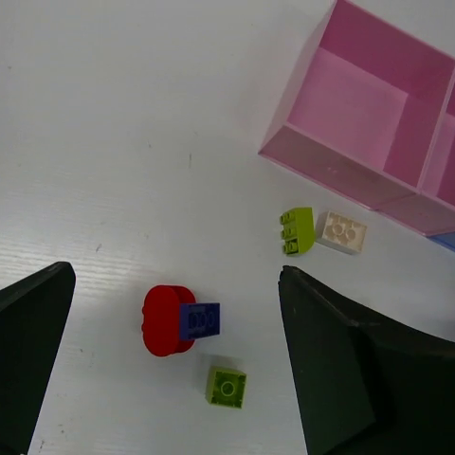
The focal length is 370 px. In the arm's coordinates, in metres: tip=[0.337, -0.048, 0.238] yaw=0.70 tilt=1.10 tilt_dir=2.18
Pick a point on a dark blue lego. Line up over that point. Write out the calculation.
Dark blue lego: at (200, 318)
Spot straight below the gripper: (140, 293)
Gap right in the picture ≈ 0.053 m
Gap up in the picture ≈ -0.022 m
Picture right, in the arm's axes = (cos(yaw), sin(yaw)) = (cos(0.70), sin(0.70)) = (0.765, 0.644)
Picture up, in the arm's axes = (-sin(yaw), cos(yaw)) = (-0.644, 0.765)
Move = gap right × picture right + gap up × picture up = 0.053 × (0.765, 0.644) + (-0.022) × (-0.644, 0.765) = (0.055, 0.017) m
Goal = tip + move = (0.337, -0.048) + (0.055, 0.017) = (0.392, -0.031) m
Distance to move = √(0.055² + 0.017²) = 0.058 m
Lined up before moving (within 0.02 m)? 0.058 ≥ 0.02, so no
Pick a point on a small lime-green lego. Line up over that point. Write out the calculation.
Small lime-green lego: at (226, 391)
Spot straight below the gripper: (140, 293)
Gap right in the picture ≈ 0.084 m
Gap up in the picture ≈ -0.091 m
Picture right, in the arm's axes = (cos(yaw), sin(yaw)) = (cos(0.70), sin(0.70)) = (0.765, 0.644)
Picture up, in the arm's axes = (-sin(yaw), cos(yaw)) = (-0.644, 0.765)
Move = gap right × picture right + gap up × picture up = 0.084 × (0.765, 0.644) + (-0.091) × (-0.644, 0.765) = (0.123, -0.016) m
Goal = tip + move = (0.337, -0.048) + (0.123, -0.016) = (0.460, -0.064) m
Distance to move = √(0.123² + (-0.016)²) = 0.124 m
Lined up before moving (within 0.02 m)? 0.124 ≥ 0.02, so no
